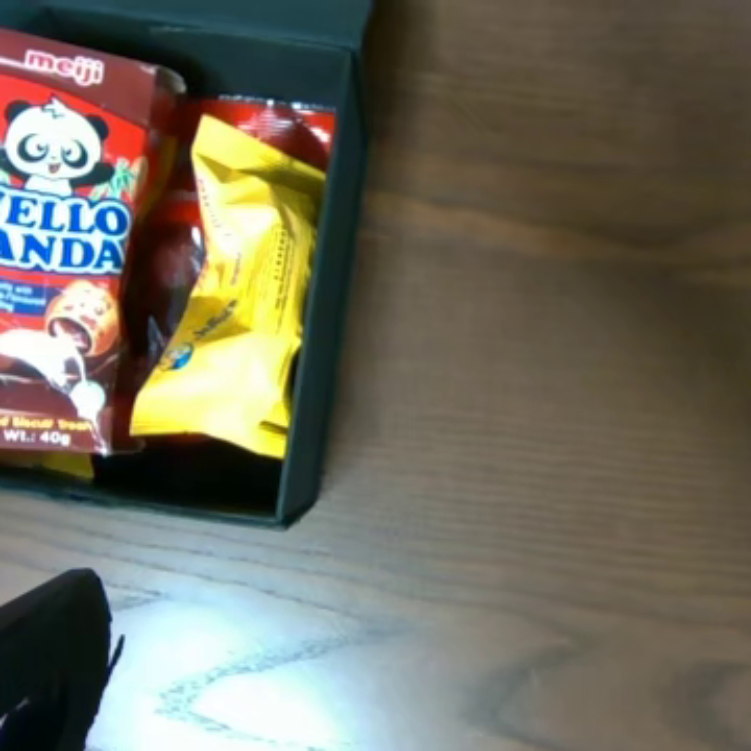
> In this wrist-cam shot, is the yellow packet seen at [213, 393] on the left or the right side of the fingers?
left
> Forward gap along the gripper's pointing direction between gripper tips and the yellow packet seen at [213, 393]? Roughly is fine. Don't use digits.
one hundred thirty-six millimetres
